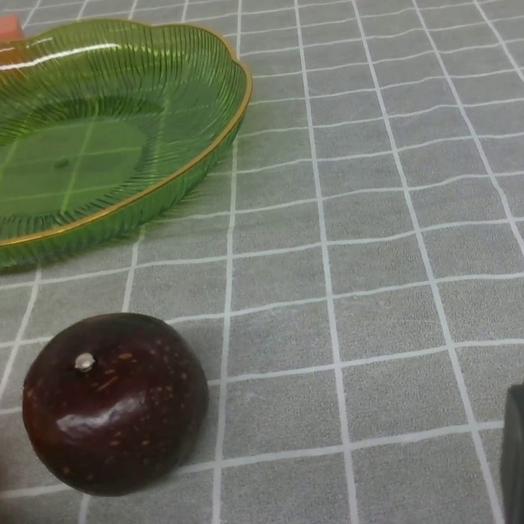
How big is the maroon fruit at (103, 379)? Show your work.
Real span ≈ 6.4 cm
Endpoints: (75, 323), (154, 481)
Span in the image = √((154 - 75)² + (481 - 323)²) = 177 px
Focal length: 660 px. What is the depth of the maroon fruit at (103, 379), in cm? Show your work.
Depth = focal length × real span / span in the image = 660 × 6.4 / 177 = 23.9 cm
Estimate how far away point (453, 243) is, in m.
0.334
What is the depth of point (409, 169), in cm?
38.5
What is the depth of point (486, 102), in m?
0.432
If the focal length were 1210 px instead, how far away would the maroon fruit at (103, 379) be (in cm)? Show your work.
Depth = focal length × real span / span in the image = 1210 × 6.4 / 177 = 43.8 cm
